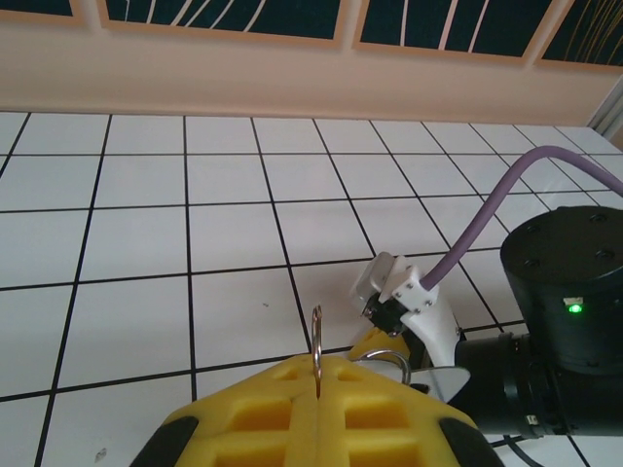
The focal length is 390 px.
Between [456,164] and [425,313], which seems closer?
[425,313]

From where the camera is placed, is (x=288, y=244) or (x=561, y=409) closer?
(x=561, y=409)

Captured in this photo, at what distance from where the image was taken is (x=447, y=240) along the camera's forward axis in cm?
47.0

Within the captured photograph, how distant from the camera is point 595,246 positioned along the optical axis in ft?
0.55

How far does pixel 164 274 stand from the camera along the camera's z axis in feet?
1.22

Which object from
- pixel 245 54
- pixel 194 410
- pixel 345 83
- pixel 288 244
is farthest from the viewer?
pixel 345 83

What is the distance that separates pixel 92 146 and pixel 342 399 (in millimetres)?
525

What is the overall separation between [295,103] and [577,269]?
54.8cm

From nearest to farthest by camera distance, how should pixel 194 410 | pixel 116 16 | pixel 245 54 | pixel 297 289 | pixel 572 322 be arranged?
1. pixel 194 410
2. pixel 572 322
3. pixel 297 289
4. pixel 116 16
5. pixel 245 54

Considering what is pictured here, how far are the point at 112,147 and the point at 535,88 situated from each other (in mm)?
740

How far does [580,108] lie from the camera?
787 mm

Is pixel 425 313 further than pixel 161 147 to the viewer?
No

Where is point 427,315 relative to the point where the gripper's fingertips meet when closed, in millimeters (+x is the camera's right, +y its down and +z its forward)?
(67, 12, 127)

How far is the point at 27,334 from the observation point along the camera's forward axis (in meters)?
0.31

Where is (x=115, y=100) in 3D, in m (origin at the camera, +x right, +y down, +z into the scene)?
(-0.292, -0.203, 0.573)

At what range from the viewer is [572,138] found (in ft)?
2.40

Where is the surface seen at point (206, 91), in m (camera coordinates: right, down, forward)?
(-0.160, -0.223, 0.595)

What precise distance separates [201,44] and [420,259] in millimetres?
423

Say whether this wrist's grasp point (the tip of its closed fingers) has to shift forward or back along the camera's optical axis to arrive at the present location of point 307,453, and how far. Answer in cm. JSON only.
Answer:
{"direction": "back", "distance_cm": 3.8}

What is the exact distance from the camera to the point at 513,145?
2.210 feet

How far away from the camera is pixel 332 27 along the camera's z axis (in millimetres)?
568

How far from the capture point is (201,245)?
40.3 cm

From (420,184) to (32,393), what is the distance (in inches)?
19.06

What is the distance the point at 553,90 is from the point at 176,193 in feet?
2.39

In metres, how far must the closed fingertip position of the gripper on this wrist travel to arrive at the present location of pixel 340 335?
0.27

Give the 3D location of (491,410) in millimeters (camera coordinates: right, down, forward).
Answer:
(105, 101, 220)

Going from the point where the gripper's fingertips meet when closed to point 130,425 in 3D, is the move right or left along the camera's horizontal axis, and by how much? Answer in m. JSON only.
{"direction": "left", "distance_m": 0.130}
